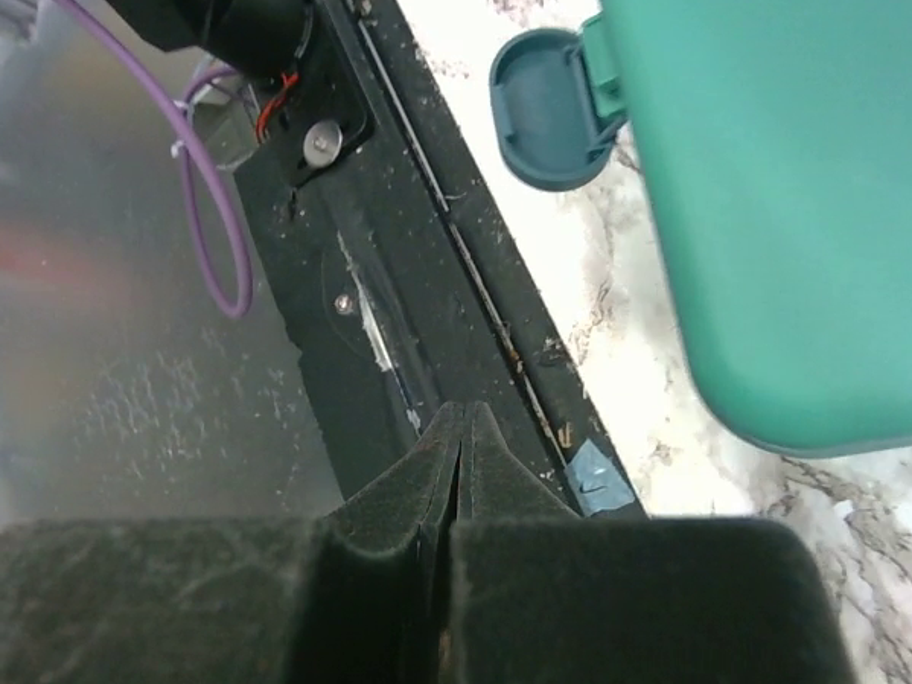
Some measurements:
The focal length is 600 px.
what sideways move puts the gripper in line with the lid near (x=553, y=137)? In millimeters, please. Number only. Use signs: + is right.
25
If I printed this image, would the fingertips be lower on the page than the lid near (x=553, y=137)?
yes
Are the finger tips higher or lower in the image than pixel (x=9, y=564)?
higher
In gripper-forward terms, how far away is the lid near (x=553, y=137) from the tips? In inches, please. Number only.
3.0
